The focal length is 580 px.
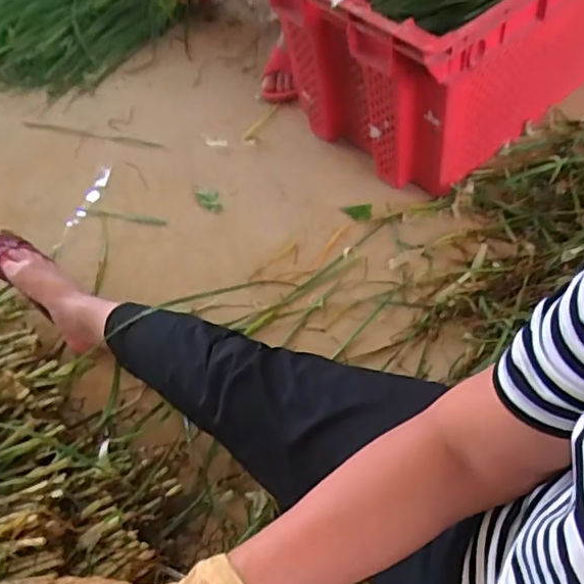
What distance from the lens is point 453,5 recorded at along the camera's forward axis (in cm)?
100.1

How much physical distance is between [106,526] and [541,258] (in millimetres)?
685

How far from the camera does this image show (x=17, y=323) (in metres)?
0.955

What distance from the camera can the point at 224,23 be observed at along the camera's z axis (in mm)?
1399

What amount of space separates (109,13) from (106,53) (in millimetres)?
79

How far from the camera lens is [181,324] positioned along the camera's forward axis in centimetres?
73.2

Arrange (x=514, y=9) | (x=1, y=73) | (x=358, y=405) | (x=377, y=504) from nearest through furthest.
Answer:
(x=377, y=504) < (x=358, y=405) < (x=514, y=9) < (x=1, y=73)

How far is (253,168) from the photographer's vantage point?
1087mm

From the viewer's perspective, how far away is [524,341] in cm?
29.5

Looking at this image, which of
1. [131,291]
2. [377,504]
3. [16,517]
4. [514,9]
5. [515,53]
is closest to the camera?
[377,504]

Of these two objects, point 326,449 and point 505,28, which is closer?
point 326,449

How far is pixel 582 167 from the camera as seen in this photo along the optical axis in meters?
0.943

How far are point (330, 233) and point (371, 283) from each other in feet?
0.431

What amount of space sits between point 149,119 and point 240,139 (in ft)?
0.644

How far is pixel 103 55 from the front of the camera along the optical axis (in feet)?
4.330

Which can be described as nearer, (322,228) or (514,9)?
(514,9)

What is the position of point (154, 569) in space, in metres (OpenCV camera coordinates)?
(-0.151, 0.313, 0.652)

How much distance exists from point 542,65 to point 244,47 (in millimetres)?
622

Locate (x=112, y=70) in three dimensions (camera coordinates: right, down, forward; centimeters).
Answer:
(-36.0, -45.1, 130.7)

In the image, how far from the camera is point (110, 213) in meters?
1.091

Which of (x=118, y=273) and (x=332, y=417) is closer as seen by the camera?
(x=332, y=417)

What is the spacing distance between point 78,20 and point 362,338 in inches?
36.69

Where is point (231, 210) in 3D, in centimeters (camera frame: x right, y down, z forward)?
(-10.0, -13.9, 106.1)
